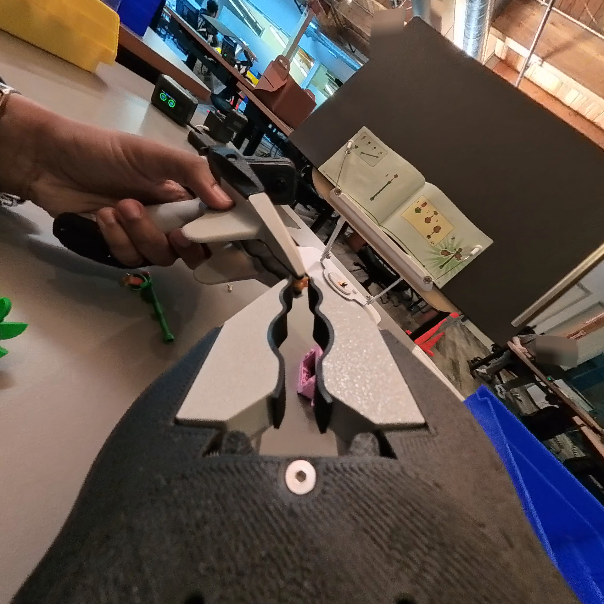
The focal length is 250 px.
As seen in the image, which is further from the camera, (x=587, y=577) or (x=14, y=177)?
(x=587, y=577)

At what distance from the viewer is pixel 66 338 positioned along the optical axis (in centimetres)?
15.6

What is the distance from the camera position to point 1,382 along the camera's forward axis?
0.12 m

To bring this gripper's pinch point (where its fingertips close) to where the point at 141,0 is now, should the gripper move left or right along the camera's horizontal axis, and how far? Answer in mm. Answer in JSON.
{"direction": "left", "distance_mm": 372}

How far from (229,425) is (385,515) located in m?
0.04

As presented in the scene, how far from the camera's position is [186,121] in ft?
1.87

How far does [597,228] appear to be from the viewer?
349 mm

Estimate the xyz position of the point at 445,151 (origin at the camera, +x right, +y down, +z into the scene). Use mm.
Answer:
(219, -230, 387)

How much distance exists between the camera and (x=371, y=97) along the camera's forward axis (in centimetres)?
41.1

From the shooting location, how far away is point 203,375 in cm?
7.6

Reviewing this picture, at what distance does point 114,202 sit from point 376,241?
325 mm

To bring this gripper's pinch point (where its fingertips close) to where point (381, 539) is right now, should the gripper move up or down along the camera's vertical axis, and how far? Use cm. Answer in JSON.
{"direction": "down", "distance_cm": 5.4}

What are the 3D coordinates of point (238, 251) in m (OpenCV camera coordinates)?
(-0.048, -0.038, 0.191)

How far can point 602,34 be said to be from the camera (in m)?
2.70

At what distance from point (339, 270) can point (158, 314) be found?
1.495 feet

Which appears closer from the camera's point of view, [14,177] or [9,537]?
[9,537]

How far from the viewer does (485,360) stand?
3.76 metres

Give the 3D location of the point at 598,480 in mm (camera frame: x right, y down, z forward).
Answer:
(1875, 1132, 1604)

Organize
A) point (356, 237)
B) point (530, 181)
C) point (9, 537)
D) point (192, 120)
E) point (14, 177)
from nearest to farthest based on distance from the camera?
point (9, 537) → point (14, 177) → point (530, 181) → point (192, 120) → point (356, 237)

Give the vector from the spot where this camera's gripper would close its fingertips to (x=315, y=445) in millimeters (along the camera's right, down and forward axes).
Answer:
(12, 140, 69)

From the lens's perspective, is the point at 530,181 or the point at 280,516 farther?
the point at 530,181

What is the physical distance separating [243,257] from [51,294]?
0.13m

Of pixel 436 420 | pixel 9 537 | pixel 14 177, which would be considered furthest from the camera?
pixel 14 177

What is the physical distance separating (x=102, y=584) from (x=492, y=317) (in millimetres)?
447

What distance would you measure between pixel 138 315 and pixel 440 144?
464 millimetres

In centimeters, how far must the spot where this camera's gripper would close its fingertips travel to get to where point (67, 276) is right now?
17.1

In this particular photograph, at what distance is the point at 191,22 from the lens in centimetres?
349.5
